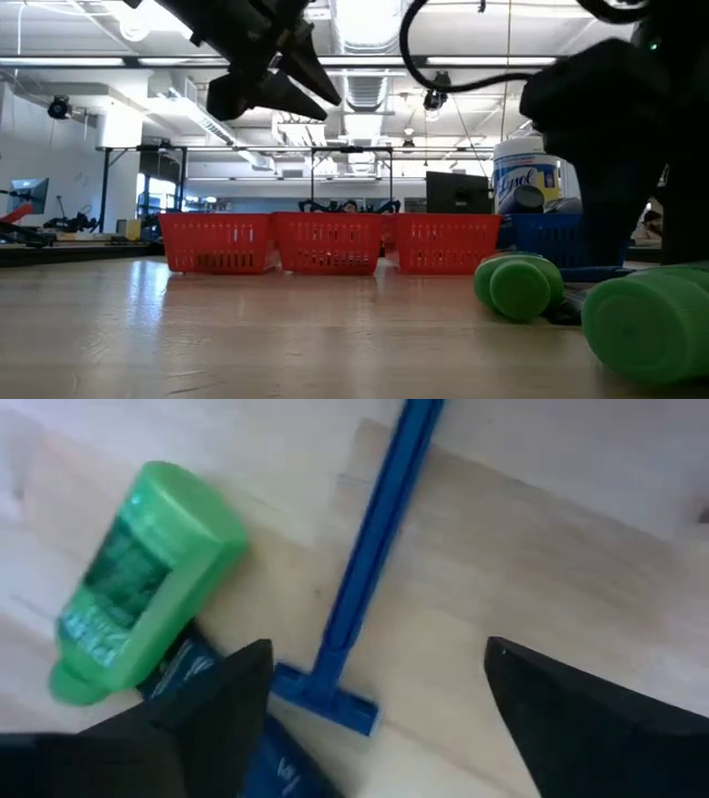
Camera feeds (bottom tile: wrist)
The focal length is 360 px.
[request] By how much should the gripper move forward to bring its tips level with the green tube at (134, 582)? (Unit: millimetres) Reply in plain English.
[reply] Moving straight along its axis, the tool tip reaches the level of the green tube at (134, 582) after 7 mm.
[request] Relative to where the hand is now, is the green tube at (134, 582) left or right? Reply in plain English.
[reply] From the hand's current position, the green tube at (134, 582) is to the left.
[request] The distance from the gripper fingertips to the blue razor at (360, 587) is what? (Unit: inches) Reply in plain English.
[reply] The Euclidean distance from the gripper fingertips to the blue razor at (360, 587) is 0.9 in.
